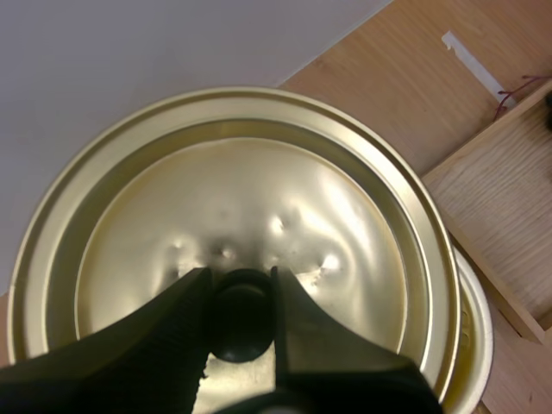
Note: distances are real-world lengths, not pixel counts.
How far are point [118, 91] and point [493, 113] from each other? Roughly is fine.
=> About 14 inches.
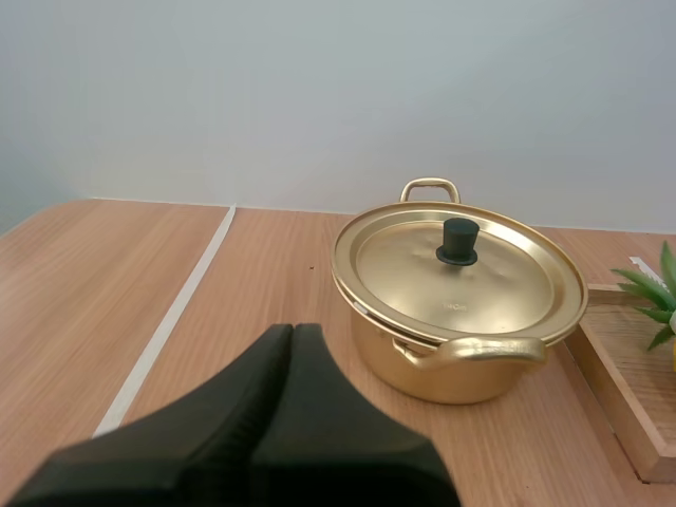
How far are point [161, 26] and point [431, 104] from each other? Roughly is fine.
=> About 11 inches.
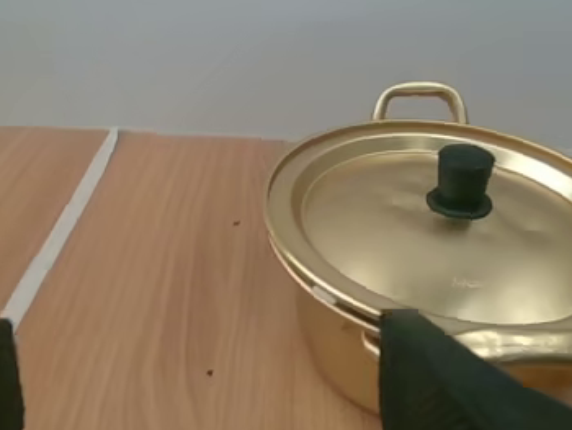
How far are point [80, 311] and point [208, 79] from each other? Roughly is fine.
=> About 8 inches.
